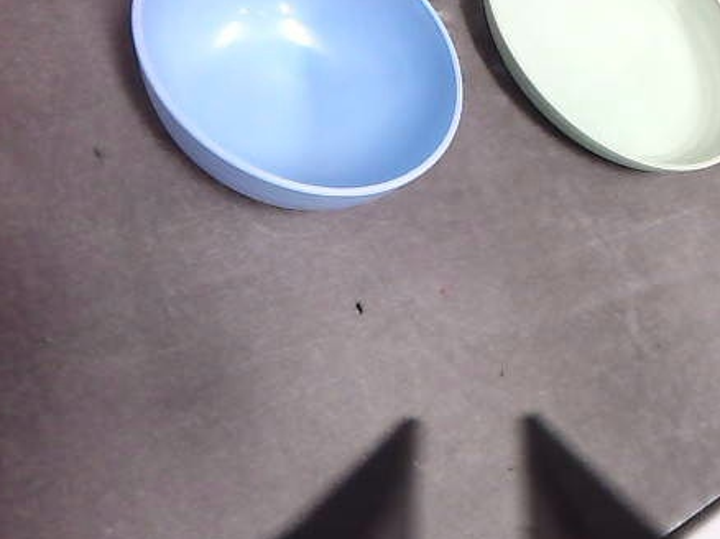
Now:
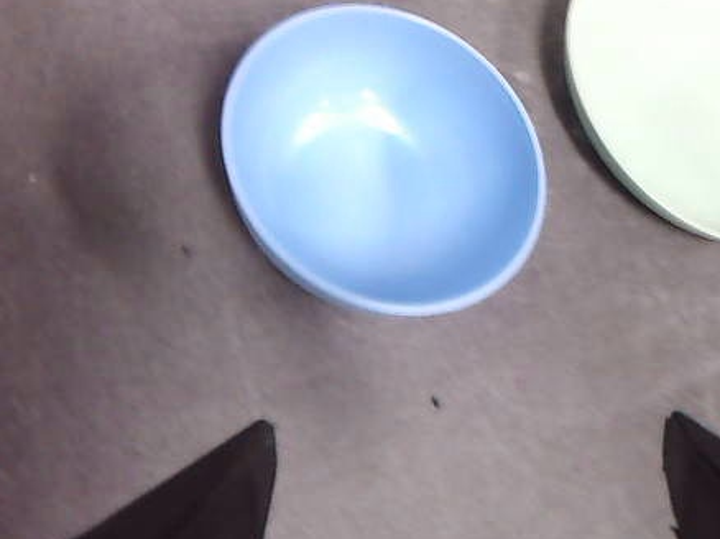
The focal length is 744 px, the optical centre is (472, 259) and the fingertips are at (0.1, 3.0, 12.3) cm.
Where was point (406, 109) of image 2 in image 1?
[325, 24]
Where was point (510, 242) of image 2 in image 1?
[429, 141]
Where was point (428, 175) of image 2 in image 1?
[348, 85]
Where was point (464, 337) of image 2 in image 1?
[387, 249]
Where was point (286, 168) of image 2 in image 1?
[206, 67]
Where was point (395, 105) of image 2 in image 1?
[314, 21]
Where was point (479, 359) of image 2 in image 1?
[403, 269]
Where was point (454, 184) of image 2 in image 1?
[375, 94]
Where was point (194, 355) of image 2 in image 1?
[106, 252]
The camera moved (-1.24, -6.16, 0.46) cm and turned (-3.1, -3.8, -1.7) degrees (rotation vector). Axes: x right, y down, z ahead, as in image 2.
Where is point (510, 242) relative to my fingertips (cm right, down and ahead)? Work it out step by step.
Same point in image 1: (429, 141)
Lens distortion: small
Without the rotation = (429, 141) rotated by (3.1, 3.8, 1.7) degrees = (482, 99)
Disparity in y = 99 - 242 = -143 px
Pixels from centre = 99 - 259 = -160 px
Depth = (focal length · move down - pixels from centre · move ahead) / disparity = (744 · (-6.16) - (-160) · 0.46) / (-143) = (-4583.04 - (-73.6)) / (-143) = -4509.44 / (-143) = 31.5 cm
Right of the camera = (x - centre x) · depth / focal length = (510 - 472) · 31.5 / 744 = 1.6 cm
Down from the camera = (y - centre y) · depth / focal length = (242 - 259) · 31.5 / 744 = -0.7 cm
From the fingertips = (right, down, depth) - fingertips = (1.6, -0.7, 31.5) - (0.1, 3.0, 12.3) = (1.5, -3.7, 19.2) cm
Would the fingertips close on that exact spot? no
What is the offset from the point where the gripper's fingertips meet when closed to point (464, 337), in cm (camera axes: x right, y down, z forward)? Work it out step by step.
Same point in image 1: (387, 249)
Lens distortion: small
Without the rotation = (387, 249) rotated by (3.1, 3.8, 1.7) degrees = (437, 207)
Disparity in y = 207 - 337 = -130 px
Pixels from centre = 207 - 259 = -52 px
Depth = (focal length · move down - pixels from centre · move ahead) / disparity = (744 · (-6.16) - (-52) · 0.46) / (-130) = (-4583.04 - (-23.92)) / (-130) = -4559.12 / (-130) = 35.1 cm
Right of the camera = (x - centre x) · depth / focal length = (464 - 472) · 35.1 / 744 = -0.4 cm
Down from the camera = (y - centre y) · depth / focal length = (337 - 259) · 35.1 / 744 = 3.7 cm
From the fingertips = (right, down, depth) - fingertips = (-0.4, 3.7, 35.1) - (0.1, 3.0, 12.3) = (-0.5, 0.7, 22.8) cm
Would the fingertips close on that exact spot? no
